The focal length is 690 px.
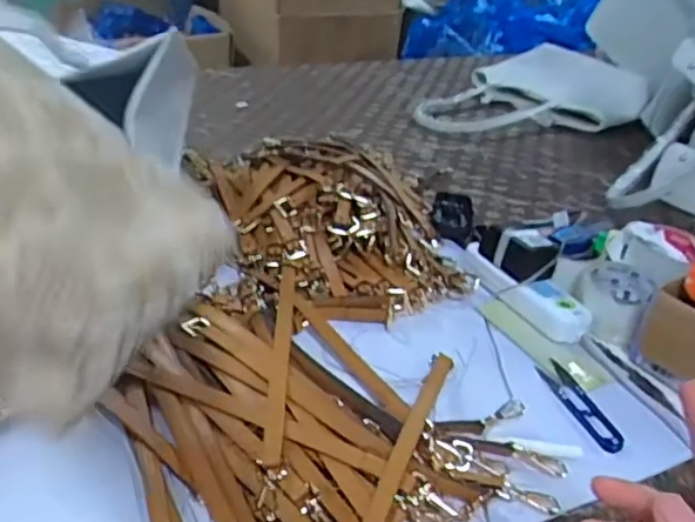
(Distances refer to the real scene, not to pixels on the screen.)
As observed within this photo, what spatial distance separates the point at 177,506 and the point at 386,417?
17.0 cm

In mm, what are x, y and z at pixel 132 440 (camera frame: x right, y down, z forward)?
(-171, 142, 544)

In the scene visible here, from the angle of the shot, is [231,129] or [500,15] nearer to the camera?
[231,129]

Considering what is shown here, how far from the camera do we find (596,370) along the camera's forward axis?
26.59 inches

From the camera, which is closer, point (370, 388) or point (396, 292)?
point (370, 388)

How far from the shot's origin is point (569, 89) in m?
1.368

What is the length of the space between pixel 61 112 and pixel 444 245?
65.3cm

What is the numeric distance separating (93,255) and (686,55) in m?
1.033

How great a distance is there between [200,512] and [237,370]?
0.416ft

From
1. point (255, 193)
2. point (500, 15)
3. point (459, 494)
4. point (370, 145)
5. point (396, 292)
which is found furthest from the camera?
point (500, 15)

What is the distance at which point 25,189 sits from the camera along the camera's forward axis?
0.245 meters

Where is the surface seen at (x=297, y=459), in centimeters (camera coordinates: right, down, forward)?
(-3.7, 14.8, 51.3)

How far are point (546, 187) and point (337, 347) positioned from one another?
1.849ft

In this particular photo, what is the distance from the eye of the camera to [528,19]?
7.696 feet

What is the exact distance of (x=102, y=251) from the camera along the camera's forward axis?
25.5 centimetres

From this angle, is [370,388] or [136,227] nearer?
[136,227]

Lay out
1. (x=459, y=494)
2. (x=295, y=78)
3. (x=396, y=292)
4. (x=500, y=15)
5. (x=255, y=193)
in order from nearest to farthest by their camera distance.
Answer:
(x=459, y=494) → (x=396, y=292) → (x=255, y=193) → (x=295, y=78) → (x=500, y=15)

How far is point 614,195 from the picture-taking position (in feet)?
3.555

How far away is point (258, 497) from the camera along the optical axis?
0.484 meters

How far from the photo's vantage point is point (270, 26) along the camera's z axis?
2672mm

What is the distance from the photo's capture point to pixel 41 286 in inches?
9.64

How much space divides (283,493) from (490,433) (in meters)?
0.189

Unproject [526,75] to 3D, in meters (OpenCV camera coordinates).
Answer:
(0.377, -0.390, 1.448)
